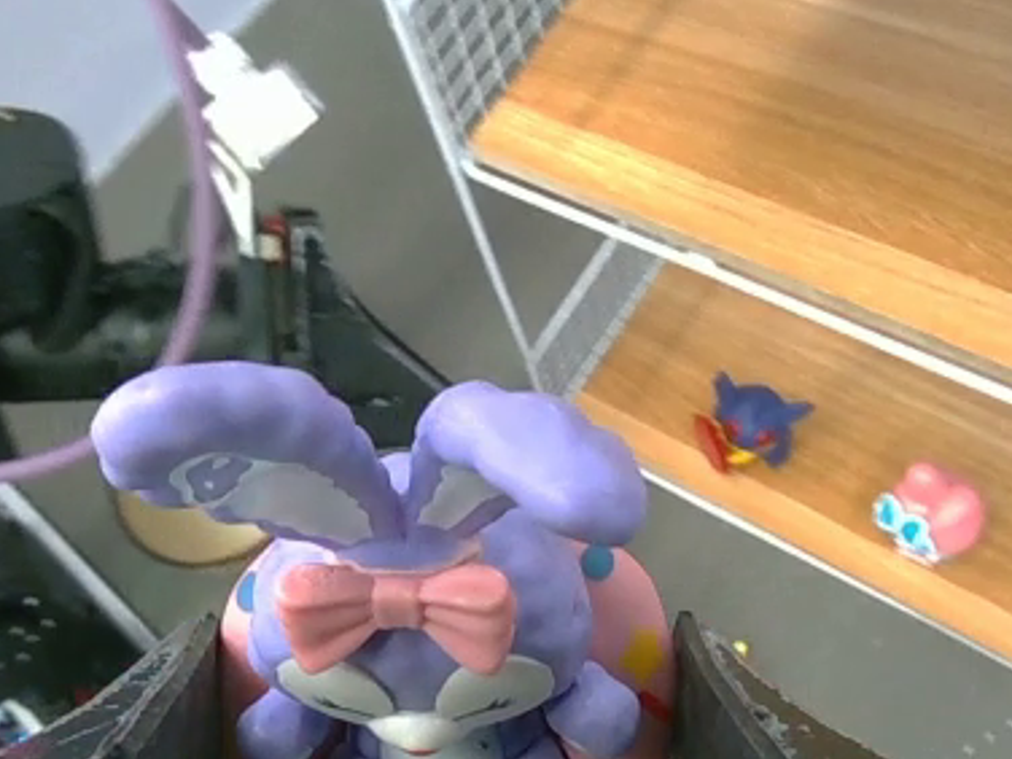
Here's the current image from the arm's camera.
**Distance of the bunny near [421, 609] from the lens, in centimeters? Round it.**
10

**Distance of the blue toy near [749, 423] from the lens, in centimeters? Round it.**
50

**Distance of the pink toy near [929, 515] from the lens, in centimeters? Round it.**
47

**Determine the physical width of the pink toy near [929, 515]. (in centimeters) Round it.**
4

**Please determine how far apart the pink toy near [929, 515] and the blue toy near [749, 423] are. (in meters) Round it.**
0.09

